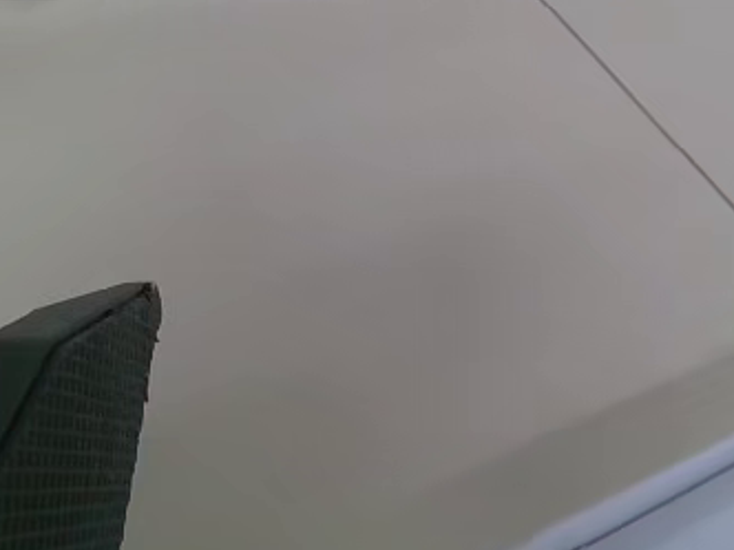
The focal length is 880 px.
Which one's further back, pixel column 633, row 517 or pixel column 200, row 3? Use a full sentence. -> Comparing how far pixel column 633, row 517 and pixel column 200, row 3 are from the camera, the farther is pixel column 200, row 3.
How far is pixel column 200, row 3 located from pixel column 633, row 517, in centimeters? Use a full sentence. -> Pixel column 200, row 3 and pixel column 633, row 517 are 17.4 centimetres apart.
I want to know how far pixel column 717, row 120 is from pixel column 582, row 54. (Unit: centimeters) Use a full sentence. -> The direct distance between pixel column 717, row 120 and pixel column 582, row 54 works out to 4.5 centimetres.
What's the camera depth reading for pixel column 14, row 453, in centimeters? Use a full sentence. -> The camera sees pixel column 14, row 453 at a depth of 6.6 centimetres.
